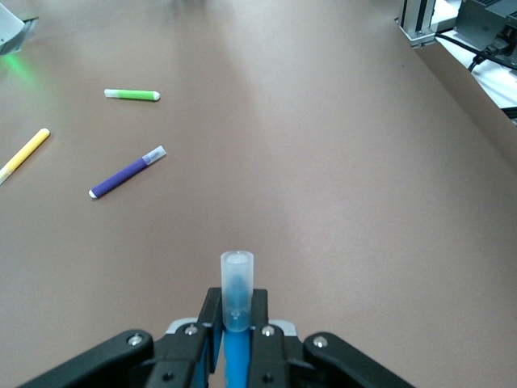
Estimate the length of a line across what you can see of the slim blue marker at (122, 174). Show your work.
Actual size ≈ 13.1 cm
Opposite edges: (90, 196), (163, 149)
Size in the image = sqrt((163 - 90)^2 + (196 - 149)^2) = 87 px
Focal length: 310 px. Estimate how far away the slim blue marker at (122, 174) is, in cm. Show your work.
Depth = focal length * actual size / size in the image = 310 * 13.1 / 87 = 46.7 cm
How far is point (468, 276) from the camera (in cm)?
30.8
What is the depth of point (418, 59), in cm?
49.2
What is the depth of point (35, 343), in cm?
37.2
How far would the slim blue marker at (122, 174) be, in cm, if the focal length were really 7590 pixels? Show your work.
Depth = focal length * actual size / size in the image = 7590 * 13.1 / 87 = 1142.9 cm
